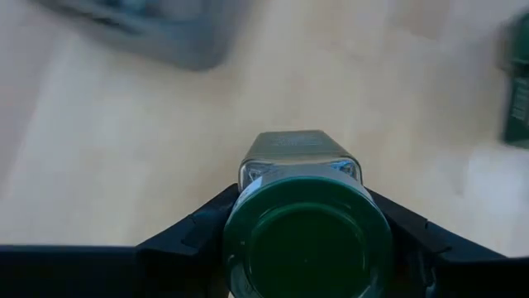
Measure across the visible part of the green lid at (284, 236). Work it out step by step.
Real size ≈ 4.3 cm
Edges: (225, 237), (390, 236)
Size in pixels = √((390 − 225)² + (237 − 236)²) = 165 px
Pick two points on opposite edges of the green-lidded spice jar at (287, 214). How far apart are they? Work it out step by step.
Real size ≈ 3.9 cm
Edges: (231, 214), (382, 214)
Size in pixels = 382 − 231 = 151 px
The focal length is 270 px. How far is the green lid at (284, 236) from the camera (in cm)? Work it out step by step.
Depth = focal length × real size / size in pixels = 270 × 4.3 / 165 = 7.0 cm
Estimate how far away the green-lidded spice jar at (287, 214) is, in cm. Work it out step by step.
Depth = focal length × real size / size in pixels = 270 × 3.9 / 151 = 7.0 cm
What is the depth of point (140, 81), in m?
0.20
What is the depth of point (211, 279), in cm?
7.2
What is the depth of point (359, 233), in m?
0.07
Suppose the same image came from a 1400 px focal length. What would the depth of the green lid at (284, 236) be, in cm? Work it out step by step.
Depth = focal length × real size / size in pixels = 1400 × 4.3 / 165 = 36.5 cm
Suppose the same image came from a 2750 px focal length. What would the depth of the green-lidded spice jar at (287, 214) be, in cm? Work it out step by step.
Depth = focal length × real size / size in pixels = 2750 × 3.9 / 151 = 71.0 cm
